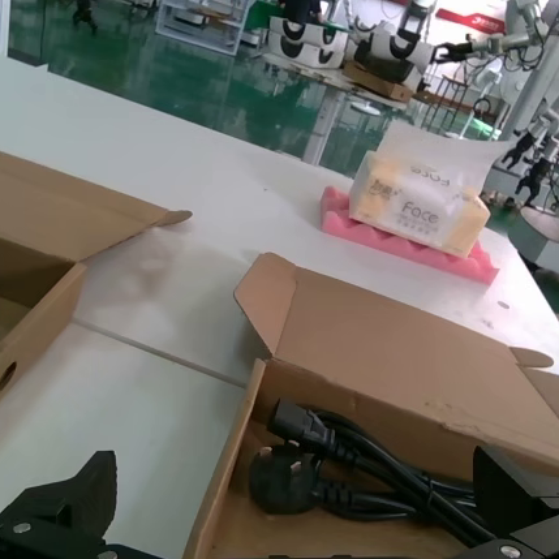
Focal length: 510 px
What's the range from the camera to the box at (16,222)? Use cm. About 39.5 cm from the camera.
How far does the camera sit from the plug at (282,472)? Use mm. The depth is 272 mm.
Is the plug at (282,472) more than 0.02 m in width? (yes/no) Yes
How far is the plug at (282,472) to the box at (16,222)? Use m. My estimate is 0.277 m.
